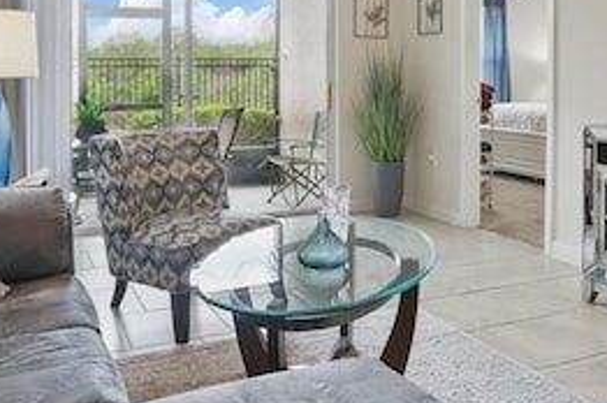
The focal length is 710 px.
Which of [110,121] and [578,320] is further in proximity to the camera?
[110,121]

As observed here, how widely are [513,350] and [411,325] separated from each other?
70 centimetres

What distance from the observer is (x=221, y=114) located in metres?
5.33

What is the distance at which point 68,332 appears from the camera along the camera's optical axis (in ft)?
6.62

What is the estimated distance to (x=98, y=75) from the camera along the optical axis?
16.7 ft

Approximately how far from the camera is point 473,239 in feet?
16.0

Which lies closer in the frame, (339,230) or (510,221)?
(339,230)

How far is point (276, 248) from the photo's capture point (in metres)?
2.74

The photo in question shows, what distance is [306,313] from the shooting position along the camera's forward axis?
2073 mm

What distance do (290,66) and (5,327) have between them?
12.9ft

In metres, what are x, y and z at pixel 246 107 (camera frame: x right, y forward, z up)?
(-0.44, 5.55, 0.76)

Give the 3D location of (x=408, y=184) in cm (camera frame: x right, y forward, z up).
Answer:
(88, 583, 16)

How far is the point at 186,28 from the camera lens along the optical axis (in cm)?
523

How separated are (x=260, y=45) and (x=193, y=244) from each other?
285cm

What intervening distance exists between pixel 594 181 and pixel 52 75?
11.5 ft

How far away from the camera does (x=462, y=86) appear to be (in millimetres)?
5074

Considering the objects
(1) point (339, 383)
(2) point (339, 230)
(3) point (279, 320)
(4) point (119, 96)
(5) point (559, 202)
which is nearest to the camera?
(1) point (339, 383)

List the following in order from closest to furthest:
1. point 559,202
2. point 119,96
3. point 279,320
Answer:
point 279,320 → point 559,202 → point 119,96

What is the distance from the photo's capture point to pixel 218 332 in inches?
130

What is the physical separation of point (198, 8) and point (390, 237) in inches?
122

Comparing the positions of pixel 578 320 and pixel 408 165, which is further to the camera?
pixel 408 165

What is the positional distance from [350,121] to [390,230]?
2881 mm

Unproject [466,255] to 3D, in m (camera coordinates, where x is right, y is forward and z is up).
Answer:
(1.02, 4.46, -0.32)
